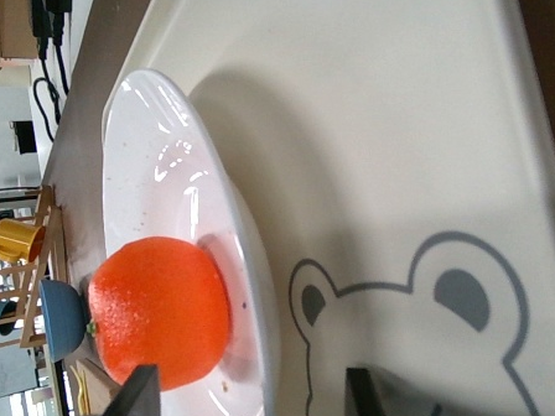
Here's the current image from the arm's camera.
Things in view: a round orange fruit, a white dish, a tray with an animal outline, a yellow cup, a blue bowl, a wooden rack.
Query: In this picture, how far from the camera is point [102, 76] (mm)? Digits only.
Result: 451
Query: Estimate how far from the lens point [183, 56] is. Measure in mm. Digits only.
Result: 258
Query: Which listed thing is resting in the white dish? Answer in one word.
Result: Fruit
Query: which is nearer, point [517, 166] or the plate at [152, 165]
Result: point [517, 166]
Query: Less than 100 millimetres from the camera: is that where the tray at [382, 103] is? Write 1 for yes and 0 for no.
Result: 0
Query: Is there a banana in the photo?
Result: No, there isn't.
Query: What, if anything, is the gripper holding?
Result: The gripper isn't holding anything.
